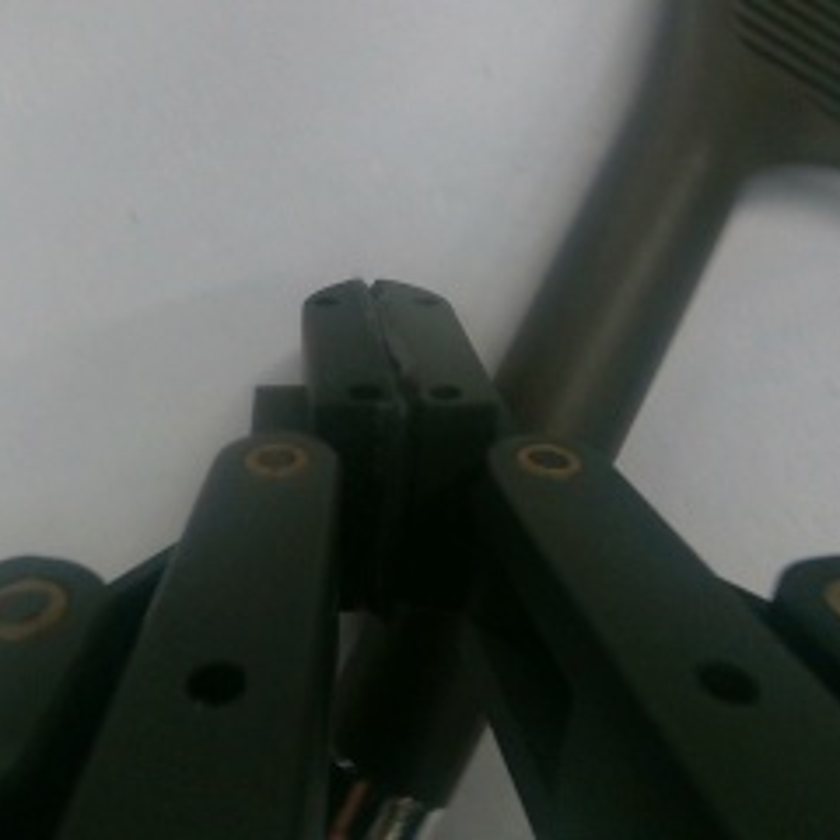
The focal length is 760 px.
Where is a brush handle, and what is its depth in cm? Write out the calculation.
Position in the image: (614, 295)
Endpoints: (585, 209), (701, 265)
Apparent span = √((701 - 585)² + (265 - 209)²) = 129 px
True span ≈ 1.8 cm
Distance from the camera = focal length × true span / apparent span = 760 × 1.8 / 129 = 10.6 cm
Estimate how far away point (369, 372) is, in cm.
8.6
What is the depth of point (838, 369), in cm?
11.1
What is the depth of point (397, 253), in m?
0.11
